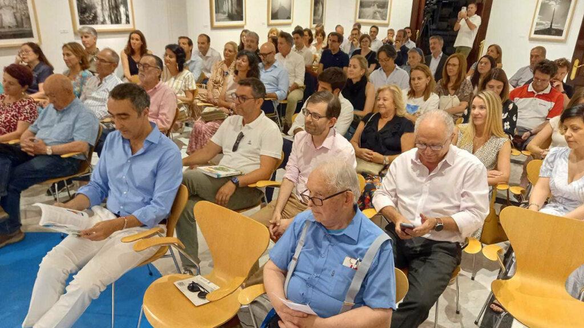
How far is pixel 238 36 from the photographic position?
9.04 m

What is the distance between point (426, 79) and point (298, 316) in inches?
136

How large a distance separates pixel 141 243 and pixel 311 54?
659 cm

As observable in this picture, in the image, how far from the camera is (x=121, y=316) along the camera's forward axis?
2.59 meters

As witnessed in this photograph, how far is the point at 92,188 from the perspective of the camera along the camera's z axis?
263cm

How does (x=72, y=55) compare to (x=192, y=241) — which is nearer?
(x=192, y=241)

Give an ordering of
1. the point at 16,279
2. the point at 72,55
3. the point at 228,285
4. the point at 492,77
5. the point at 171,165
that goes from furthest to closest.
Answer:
the point at 72,55 > the point at 492,77 > the point at 16,279 > the point at 171,165 > the point at 228,285

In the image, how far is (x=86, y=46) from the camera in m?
6.02

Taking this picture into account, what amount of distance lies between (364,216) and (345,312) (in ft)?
1.38

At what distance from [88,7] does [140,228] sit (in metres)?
5.67

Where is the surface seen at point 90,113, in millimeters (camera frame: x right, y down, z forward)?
(-1865, -474, 3584)

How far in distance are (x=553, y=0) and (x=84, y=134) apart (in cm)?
926

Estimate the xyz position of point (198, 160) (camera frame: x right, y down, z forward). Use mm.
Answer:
(-802, -27, 3303)

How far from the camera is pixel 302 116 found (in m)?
3.99

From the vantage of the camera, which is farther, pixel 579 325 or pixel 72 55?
pixel 72 55

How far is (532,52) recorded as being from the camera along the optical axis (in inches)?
234

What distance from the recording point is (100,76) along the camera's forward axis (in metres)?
4.69

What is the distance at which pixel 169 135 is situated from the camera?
4816 millimetres

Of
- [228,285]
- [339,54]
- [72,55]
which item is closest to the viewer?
[228,285]

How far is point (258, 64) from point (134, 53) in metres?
2.72

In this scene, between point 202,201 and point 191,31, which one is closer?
point 202,201

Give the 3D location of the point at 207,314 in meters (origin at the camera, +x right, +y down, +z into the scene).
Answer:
(-0.43, 0.76, 1.95)

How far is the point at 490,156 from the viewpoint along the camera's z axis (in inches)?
123
